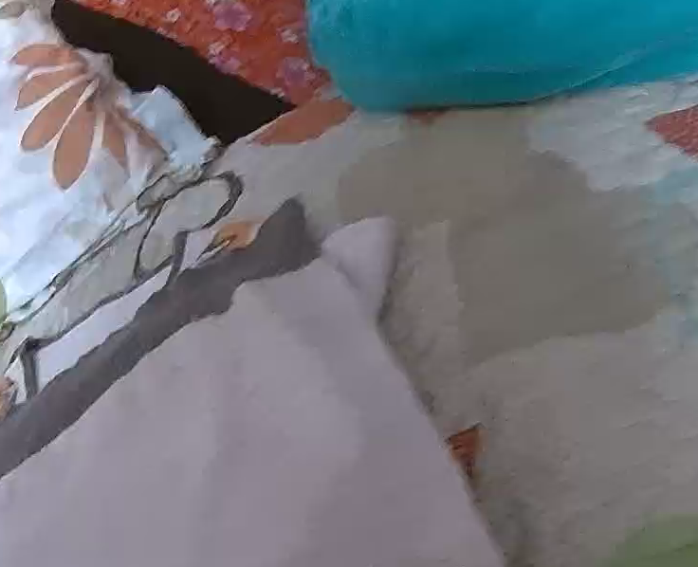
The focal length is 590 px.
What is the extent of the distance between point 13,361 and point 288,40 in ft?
1.202

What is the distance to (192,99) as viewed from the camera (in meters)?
0.522

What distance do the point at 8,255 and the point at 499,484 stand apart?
483 millimetres

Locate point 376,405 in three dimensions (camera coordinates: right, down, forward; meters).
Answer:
(0.009, 0.041, 0.194)

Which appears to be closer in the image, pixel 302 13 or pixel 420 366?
pixel 420 366

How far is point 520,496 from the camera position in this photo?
0.167m

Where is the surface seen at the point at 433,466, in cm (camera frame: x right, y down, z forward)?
(2.6, 5.5, 16.8)

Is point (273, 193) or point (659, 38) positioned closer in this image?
point (659, 38)

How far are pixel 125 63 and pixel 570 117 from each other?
1.303 ft

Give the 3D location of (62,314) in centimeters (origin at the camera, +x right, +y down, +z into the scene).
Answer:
(-23.7, 1.3, 44.3)

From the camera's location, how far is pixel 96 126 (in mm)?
457

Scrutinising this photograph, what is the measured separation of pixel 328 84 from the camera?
1.739ft

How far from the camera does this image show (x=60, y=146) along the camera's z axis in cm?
45.1

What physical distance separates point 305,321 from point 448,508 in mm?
104

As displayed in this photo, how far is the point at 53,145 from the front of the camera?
44.8 cm

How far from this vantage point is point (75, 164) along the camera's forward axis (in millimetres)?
460

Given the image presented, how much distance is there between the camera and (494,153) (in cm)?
30.3

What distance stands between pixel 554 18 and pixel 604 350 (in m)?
0.185

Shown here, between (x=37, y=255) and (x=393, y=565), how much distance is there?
0.459m

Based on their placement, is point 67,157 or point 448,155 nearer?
point 448,155

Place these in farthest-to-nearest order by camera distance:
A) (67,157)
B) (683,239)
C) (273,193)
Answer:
(67,157)
(273,193)
(683,239)

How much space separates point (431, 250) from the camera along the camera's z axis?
10.76 inches

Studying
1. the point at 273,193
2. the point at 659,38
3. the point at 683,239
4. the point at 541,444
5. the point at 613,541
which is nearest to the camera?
the point at 613,541
